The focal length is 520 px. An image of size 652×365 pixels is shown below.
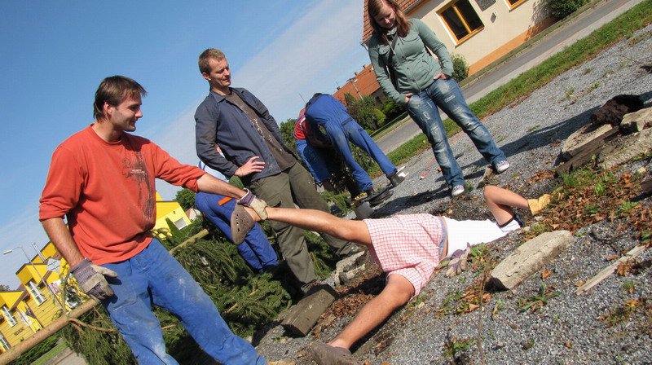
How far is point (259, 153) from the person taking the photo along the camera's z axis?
5.28 metres

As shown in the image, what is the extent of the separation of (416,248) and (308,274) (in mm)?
1752

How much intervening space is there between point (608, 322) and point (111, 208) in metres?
2.92

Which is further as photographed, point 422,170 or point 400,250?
point 422,170

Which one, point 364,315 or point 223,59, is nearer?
point 364,315

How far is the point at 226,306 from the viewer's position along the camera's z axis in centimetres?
543

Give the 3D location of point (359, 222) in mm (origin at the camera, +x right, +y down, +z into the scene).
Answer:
(244, 293, 3852)

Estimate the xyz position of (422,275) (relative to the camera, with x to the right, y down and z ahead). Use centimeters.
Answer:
(72, 69, 386)

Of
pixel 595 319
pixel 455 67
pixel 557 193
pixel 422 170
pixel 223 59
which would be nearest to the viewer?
pixel 595 319

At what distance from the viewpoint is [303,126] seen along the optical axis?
297 inches

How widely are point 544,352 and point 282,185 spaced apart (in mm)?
3356

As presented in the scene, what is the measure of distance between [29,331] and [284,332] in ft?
150

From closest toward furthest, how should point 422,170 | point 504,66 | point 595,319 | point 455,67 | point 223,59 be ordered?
point 595,319, point 223,59, point 422,170, point 504,66, point 455,67

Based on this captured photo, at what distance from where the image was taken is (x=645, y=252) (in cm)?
271

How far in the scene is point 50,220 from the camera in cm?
314

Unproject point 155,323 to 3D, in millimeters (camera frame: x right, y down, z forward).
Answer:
(-1118, 926, 3406)

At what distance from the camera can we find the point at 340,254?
19.5 ft

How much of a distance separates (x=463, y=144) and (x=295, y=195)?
15.8 ft

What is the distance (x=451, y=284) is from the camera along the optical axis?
3637 millimetres

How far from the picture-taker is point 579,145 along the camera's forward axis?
15.4 feet

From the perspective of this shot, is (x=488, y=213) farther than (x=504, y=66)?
No

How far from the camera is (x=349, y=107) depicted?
3381cm

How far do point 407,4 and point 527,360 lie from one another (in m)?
26.4
